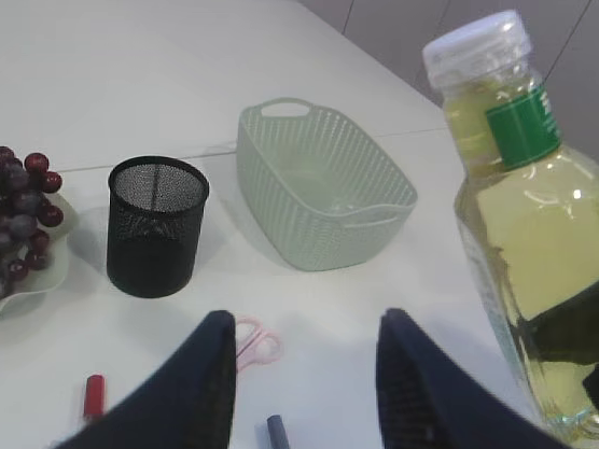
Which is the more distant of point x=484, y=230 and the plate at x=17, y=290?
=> Probably the plate at x=17, y=290.
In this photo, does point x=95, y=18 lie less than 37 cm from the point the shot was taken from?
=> No
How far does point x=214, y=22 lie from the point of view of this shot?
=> 104.5 cm or so.
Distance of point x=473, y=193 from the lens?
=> Roughly 23.8 cm from the viewpoint.
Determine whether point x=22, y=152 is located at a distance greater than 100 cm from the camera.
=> No
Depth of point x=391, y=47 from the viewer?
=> Somewhere near 156.1 cm.
